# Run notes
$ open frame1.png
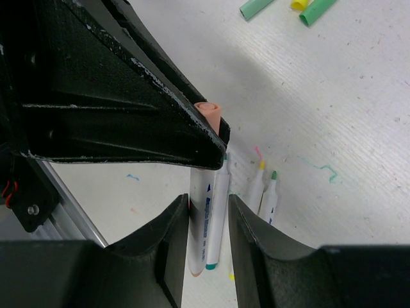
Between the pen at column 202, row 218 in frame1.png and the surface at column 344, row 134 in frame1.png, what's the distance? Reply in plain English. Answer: The real-world distance between the pen at column 202, row 218 in frame1.png and the surface at column 344, row 134 in frame1.png is approximately 13.9 cm.
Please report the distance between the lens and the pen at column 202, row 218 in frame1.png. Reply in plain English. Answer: The camera's distance to the pen at column 202, row 218 in frame1.png comes out to 14.3 cm.
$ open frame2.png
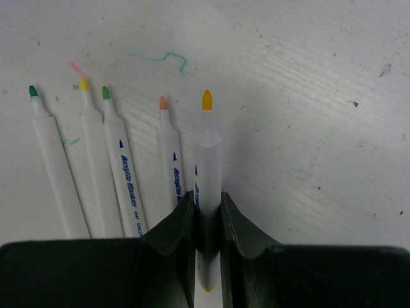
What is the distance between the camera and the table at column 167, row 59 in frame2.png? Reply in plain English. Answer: The distance from the camera to the table at column 167, row 59 in frame2.png is 13.9 cm.
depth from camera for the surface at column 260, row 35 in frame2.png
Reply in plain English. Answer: From the lens, the surface at column 260, row 35 in frame2.png is about 12.9 cm away.
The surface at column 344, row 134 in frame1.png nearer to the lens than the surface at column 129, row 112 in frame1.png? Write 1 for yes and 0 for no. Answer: 0
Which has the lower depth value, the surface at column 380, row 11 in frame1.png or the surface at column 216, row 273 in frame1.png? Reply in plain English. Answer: In the comparison between the surface at column 380, row 11 in frame1.png and the surface at column 216, row 273 in frame1.png, the closer to the camera is the surface at column 380, row 11 in frame1.png.
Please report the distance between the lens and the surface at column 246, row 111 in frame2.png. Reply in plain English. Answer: Along the camera's viewing axis, the surface at column 246, row 111 in frame2.png is 13.8 cm out.
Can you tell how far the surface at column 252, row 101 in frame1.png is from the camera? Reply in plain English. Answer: The surface at column 252, row 101 in frame1.png has a depth from the camera of 22.8 cm.
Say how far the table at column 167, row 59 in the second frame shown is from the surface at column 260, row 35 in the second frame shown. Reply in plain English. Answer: The actual distance between the table at column 167, row 59 in the second frame shown and the surface at column 260, row 35 in the second frame shown is close to 5.1 cm.
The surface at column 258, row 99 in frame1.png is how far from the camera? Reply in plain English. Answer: The surface at column 258, row 99 in frame1.png sits 22.6 cm from the camera.
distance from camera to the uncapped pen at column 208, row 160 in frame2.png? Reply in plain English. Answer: The scene depth at the uncapped pen at column 208, row 160 in frame2.png is 13.4 cm.
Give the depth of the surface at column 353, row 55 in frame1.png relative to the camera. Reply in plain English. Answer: The distance between the lens and the surface at column 353, row 55 in frame1.png is 19.9 cm.
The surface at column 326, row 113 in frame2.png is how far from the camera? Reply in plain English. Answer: The surface at column 326, row 113 in frame2.png appears at a camera distance of 13.2 cm.
